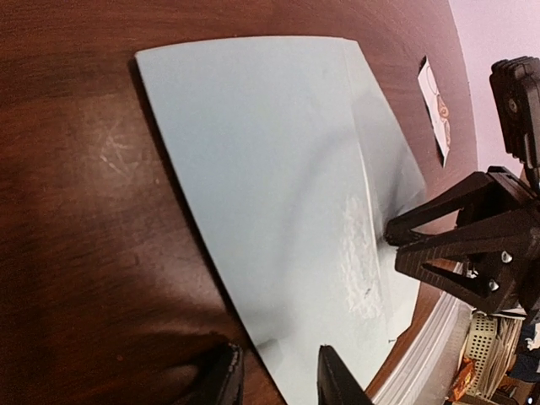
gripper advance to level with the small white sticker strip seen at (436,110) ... 22.1 cm.
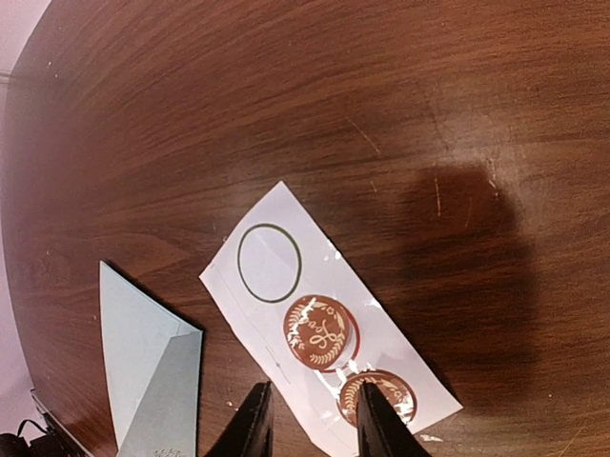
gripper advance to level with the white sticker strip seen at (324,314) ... 3.7 cm.
